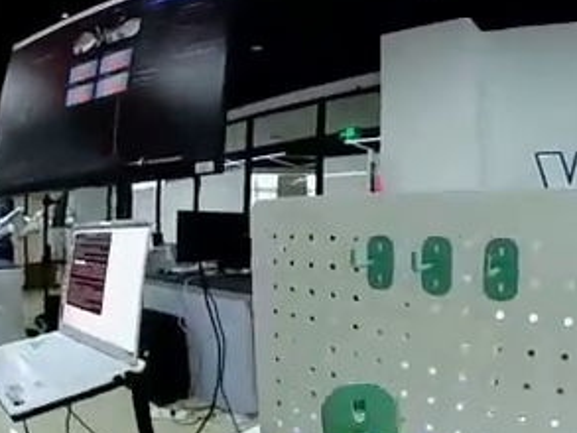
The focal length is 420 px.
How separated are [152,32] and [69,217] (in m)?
4.060

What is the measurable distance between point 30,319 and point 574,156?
493.7 centimetres

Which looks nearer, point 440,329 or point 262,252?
point 440,329

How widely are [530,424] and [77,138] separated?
2.460 feet

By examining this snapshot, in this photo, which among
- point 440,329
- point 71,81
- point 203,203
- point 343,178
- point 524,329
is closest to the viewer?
point 524,329

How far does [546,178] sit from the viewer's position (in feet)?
7.627

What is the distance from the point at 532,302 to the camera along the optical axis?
245mm

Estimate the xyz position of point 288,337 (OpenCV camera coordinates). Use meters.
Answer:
(-0.002, 0.123, 0.414)

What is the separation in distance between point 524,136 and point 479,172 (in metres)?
0.406

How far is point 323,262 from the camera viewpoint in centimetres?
38.2

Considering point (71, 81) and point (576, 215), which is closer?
point (576, 215)

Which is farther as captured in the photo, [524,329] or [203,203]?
[203,203]

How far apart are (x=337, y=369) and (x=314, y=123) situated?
4.052 metres

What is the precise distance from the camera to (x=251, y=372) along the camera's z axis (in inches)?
88.62

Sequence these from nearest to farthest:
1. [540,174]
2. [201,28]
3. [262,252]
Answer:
1. [262,252]
2. [201,28]
3. [540,174]

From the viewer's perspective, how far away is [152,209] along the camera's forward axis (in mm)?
5401

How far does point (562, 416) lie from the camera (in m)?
0.220

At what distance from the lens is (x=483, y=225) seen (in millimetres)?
274

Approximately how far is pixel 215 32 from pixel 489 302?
0.532 metres

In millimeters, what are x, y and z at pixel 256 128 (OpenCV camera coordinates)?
(-383, -1022, 4802)

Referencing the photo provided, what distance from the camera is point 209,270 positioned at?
305.1 cm

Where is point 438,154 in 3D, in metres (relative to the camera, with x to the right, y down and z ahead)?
(1.036, -0.449, 2.767)

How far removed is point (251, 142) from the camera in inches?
189.93
